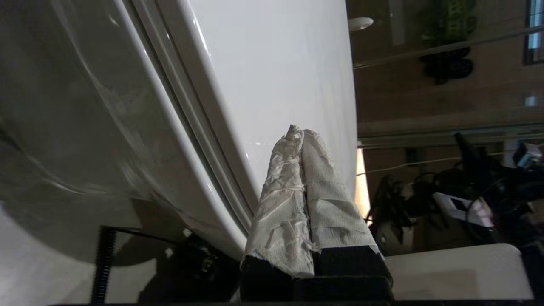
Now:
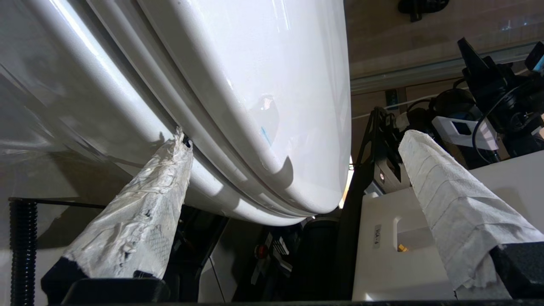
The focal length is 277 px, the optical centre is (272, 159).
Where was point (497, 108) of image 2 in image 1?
[488, 192]
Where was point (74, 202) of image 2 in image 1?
[138, 232]
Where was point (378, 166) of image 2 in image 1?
[380, 230]
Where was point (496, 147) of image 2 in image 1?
[491, 224]
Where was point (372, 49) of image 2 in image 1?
[398, 106]
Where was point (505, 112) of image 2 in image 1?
[496, 196]
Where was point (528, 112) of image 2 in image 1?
[518, 198]
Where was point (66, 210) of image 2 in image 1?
[132, 238]
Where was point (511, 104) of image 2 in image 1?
[502, 190]
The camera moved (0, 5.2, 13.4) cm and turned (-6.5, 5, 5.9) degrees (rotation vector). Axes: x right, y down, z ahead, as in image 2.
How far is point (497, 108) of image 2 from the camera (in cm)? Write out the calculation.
Match in image 1: (488, 192)
Lens distortion: small
Corrected for the turn = (488, 192) rotated by (6.5, -5, -5.9) degrees = (452, 140)
Disparity in x = 452 - 497 = -45 px
Pixels from centre = 452 - 272 = 180 px
Depth = (focal length * move right - pixels from centre * move ahead) / disparity = (277 * 0 - 180 * 13.4) / (-45) = (0 - 2412) / (-45) = -2412 / (-45) = 53.6 cm
